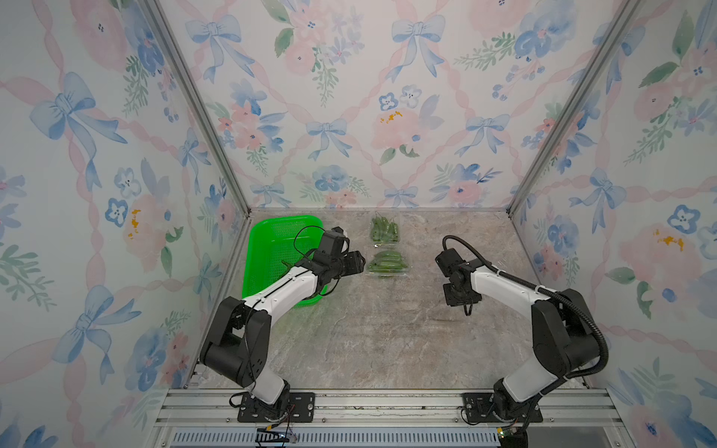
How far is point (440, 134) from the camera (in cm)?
99.3
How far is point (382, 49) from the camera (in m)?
0.800
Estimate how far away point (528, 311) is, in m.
0.513
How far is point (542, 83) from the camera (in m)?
0.859
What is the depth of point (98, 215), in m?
0.554
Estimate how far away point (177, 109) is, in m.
0.821
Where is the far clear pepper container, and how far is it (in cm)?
(385, 232), 111.2 cm
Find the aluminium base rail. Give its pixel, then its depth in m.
(365, 413), 0.751 m
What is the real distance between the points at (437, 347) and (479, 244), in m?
0.472
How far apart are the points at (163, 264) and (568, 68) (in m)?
1.282
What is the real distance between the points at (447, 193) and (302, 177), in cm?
62.2
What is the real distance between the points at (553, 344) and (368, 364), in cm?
51.5
